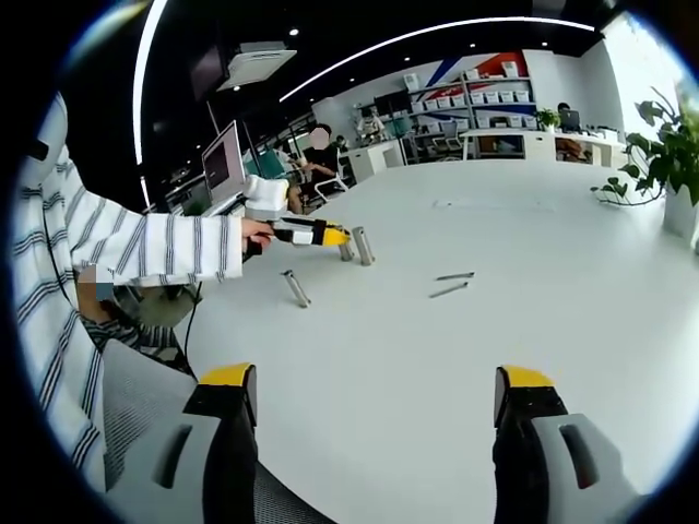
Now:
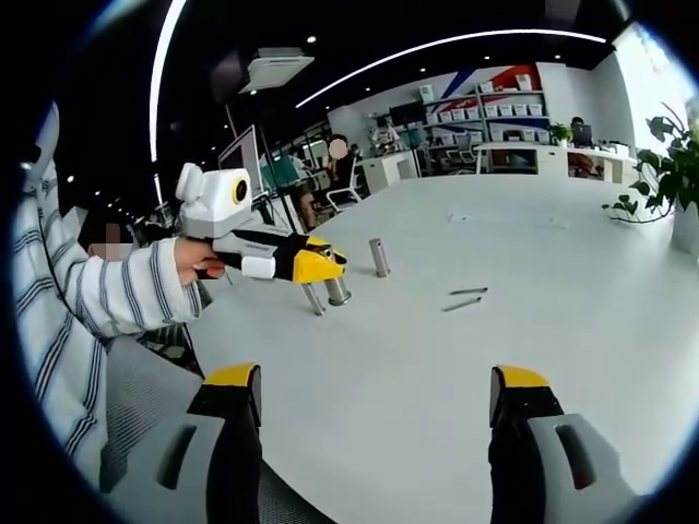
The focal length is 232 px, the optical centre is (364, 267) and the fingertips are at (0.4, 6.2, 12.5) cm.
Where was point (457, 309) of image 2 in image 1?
[444, 294]
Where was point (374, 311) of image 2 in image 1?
[359, 299]
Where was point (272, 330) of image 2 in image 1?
[260, 325]
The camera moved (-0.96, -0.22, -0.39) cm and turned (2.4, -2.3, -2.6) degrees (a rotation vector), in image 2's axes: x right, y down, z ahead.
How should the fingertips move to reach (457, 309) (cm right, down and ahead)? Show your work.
Same point in image 1: (444, 294)
Lens distortion: small
With the camera's turn undone = (444, 294) rotated by (-2.4, 2.3, 2.6) degrees = (454, 308)
Parallax in x = 454 - 457 = -3 px, too small to triangulate
Depth ~ 27.7 cm
Right of the camera ~ 11.9 cm
Down from the camera ~ 5.3 cm
From the fingertips = (right, down, depth) - fingertips = (11.9, 5.3, 27.7) - (0.4, 6.2, 12.5) = (11.5, -0.9, 15.2) cm
Between the fingers? no
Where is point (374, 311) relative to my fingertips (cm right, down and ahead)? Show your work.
Same point in image 1: (359, 299)
Lens distortion: small
With the camera's turn undone = (359, 299) rotated by (-2.4, 2.3, 2.6) degrees = (367, 309)
Parallax in x = 367 - 374 = -7 px, too small to triangulate
Depth ~ 32.2 cm
Right of the camera = (x - centre x) * depth / focal length = (374 - 364) * 32.2 / 232 = 1.4 cm
Down from the camera = (y - centre y) * depth / focal length = (311 - 267) * 32.2 / 232 = 6.1 cm
From the fingertips = (right, down, depth) - fingertips = (1.4, 6.1, 32.2) - (0.4, 6.2, 12.5) = (1.0, -0.1, 19.7) cm
Between the fingers? no
